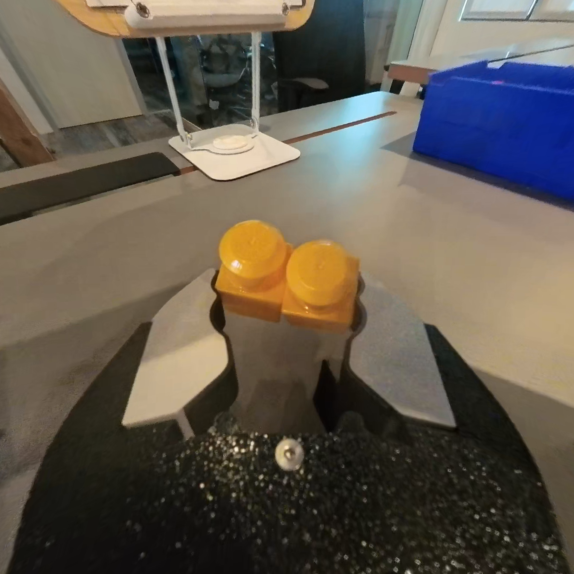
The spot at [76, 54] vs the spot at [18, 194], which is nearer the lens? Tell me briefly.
It looks like the spot at [18, 194] is nearer.
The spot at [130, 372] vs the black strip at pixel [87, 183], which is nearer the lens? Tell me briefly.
It looks like the spot at [130, 372] is nearer.
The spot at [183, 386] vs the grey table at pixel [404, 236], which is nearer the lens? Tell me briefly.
It looks like the spot at [183, 386] is nearer.
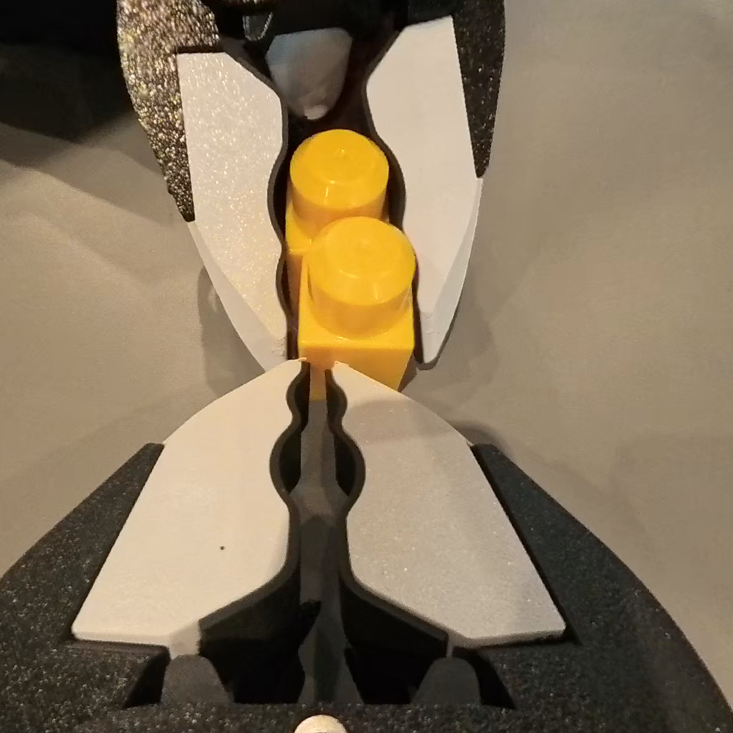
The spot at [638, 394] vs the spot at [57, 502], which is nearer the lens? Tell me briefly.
It looks like the spot at [57, 502] is nearer.
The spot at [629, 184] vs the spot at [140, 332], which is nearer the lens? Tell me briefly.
It looks like the spot at [140, 332] is nearer.
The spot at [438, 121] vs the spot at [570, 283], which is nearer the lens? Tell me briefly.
It looks like the spot at [438, 121] is nearer.
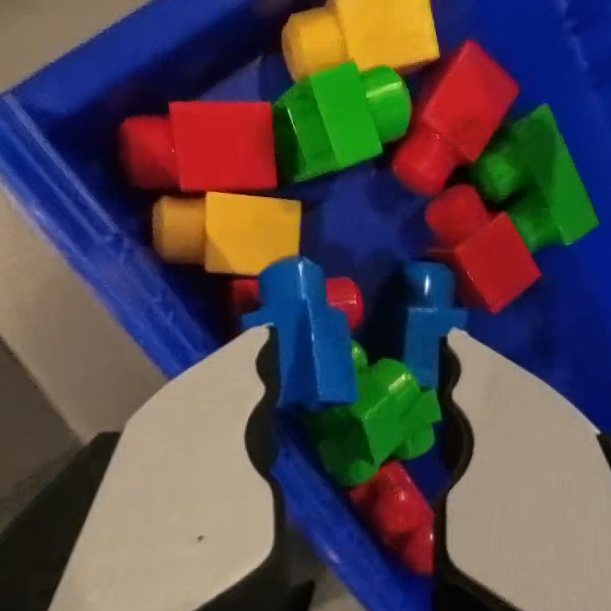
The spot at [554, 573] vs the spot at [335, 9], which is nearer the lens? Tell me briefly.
It looks like the spot at [554, 573] is nearer.
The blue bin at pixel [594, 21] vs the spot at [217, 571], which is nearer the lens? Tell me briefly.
It looks like the spot at [217, 571] is nearer.
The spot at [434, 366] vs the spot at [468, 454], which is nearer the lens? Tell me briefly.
It looks like the spot at [468, 454] is nearer.
